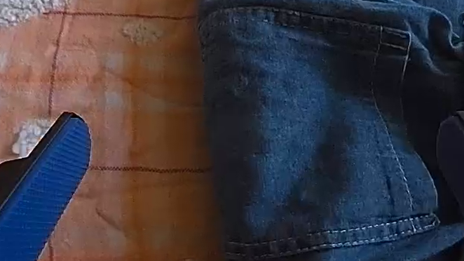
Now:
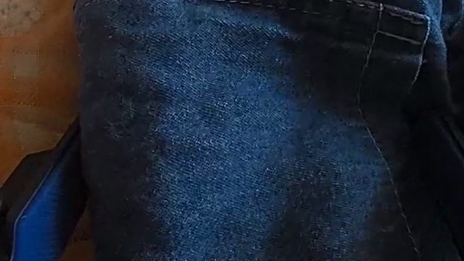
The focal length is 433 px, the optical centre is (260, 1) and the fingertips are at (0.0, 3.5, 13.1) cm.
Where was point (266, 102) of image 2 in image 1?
[316, 83]
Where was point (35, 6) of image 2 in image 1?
[158, 28]
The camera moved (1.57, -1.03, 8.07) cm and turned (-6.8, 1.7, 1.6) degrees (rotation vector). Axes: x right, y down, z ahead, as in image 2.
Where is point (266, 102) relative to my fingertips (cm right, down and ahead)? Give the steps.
Same point in image 1: (316, 83)
Lens distortion: small
With the camera's turn undone = (316, 83) rotated by (6.8, -1.7, -1.6) degrees = (304, 29)
Parallax in y = 29 - 102 = -73 px
Pixels from centre = 29 - 1 = 28 px
Depth = (focal length * move down - pixels from centre * move ahead) / parallax = (433 * (-1.03) - 28 * 8.07) / (-73) = (-445.99 - 225.96) / (-73) = -671.95 / (-73) = 9.2 cm
Right of the camera = (x - centre x) * depth / focal length = (266 - 260) * 9.2 / 433 = 0.1 cm
Down from the camera = (y - centre y) * depth / focal length = (102 - 1) * 9.2 / 433 = 2.1 cm
Offset = (right, down, depth) - fingertips = (0.1, 2.1, 9.2) - (0.0, 3.5, 13.1) = (0.1, -1.4, -3.9) cm
If I closed now, would that point be between the fingertips? no
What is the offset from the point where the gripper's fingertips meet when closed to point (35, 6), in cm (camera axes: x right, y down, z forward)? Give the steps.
Same point in image 1: (158, 28)
Lens distortion: too large to triangulate
Depth ~ 12.0 cm
Right of the camera ~ -6.9 cm
Down from the camera ~ 0.2 cm
Offset = (right, down, depth) - fingertips = (-6.9, 0.2, 12.0) - (0.0, 3.5, 13.1) = (-6.9, -3.3, -1.1) cm
If I closed now, would that point be between the fingertips? no
